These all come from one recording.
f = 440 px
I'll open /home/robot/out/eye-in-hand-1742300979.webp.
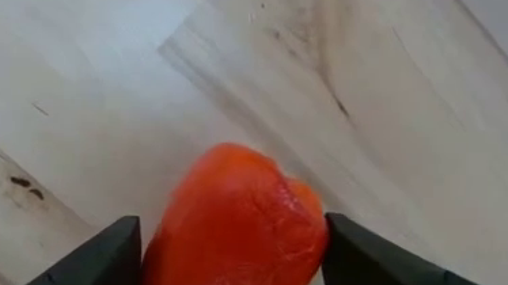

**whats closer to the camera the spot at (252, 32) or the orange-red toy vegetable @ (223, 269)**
orange-red toy vegetable @ (223, 269)

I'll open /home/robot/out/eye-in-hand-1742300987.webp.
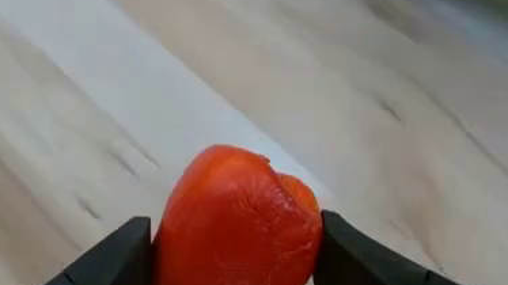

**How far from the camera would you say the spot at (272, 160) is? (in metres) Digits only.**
0.200

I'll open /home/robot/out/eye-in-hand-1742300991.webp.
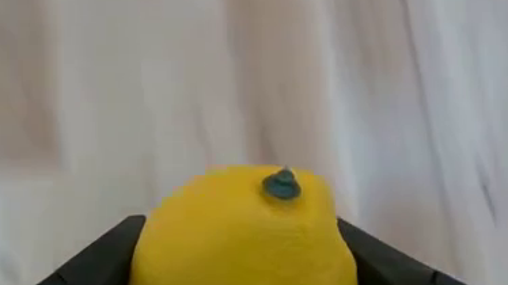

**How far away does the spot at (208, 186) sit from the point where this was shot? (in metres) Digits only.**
0.089

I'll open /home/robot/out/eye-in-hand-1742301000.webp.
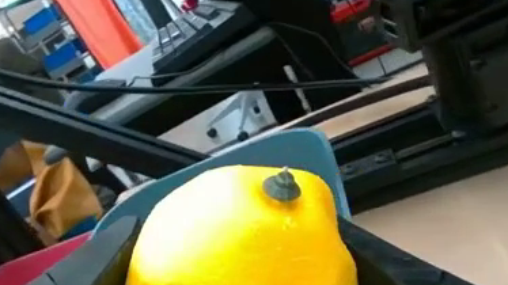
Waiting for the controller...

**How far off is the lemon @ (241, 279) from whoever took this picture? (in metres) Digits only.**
0.074

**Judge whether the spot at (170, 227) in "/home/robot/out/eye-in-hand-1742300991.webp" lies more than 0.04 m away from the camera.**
yes

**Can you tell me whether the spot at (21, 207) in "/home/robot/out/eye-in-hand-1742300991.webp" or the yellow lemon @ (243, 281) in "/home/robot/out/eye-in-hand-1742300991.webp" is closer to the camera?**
yellow lemon @ (243, 281) in "/home/robot/out/eye-in-hand-1742300991.webp"

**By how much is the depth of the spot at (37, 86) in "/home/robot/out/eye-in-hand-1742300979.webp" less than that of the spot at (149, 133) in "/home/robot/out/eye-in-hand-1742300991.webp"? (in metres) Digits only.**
0.081

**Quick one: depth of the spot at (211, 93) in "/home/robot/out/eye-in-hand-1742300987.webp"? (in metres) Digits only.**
0.210

